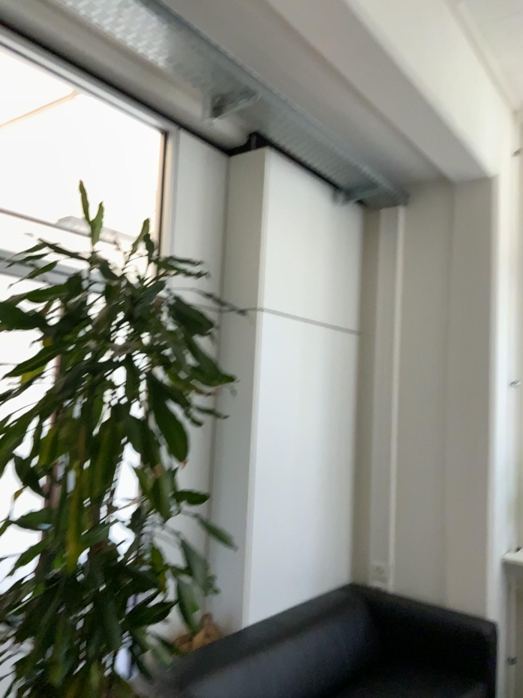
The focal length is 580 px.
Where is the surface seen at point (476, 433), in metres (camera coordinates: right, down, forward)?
(1.19, 0.51, 3.21)

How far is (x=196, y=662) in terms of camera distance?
2.34 meters

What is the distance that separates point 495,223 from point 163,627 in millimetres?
2744

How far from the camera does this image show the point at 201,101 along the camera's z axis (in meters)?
2.55

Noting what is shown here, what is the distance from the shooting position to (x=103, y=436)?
60.4 inches

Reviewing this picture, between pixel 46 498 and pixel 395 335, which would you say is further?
pixel 395 335

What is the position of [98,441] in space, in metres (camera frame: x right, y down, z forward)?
(-0.43, 0.27, 1.55)

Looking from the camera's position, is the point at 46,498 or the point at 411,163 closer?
the point at 46,498

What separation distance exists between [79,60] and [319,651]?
9.14 ft

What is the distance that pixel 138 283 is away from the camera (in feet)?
6.06

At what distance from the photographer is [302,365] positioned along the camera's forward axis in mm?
3238

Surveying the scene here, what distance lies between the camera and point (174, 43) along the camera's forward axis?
2209mm

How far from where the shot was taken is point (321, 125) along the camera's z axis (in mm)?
2850

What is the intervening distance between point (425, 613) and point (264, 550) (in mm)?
907

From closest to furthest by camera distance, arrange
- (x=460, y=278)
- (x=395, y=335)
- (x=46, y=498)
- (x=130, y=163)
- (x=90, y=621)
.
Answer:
1. (x=90, y=621)
2. (x=46, y=498)
3. (x=460, y=278)
4. (x=395, y=335)
5. (x=130, y=163)

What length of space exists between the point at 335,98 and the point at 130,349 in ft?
5.23

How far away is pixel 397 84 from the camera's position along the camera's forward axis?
93.3 inches

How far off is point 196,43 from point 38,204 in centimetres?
272

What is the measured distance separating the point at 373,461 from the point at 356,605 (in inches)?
32.2

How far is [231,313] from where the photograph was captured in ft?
9.52

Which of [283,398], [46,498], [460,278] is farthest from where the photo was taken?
[460,278]

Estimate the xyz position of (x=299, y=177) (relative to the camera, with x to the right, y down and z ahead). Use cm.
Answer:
(22, -91, 324)
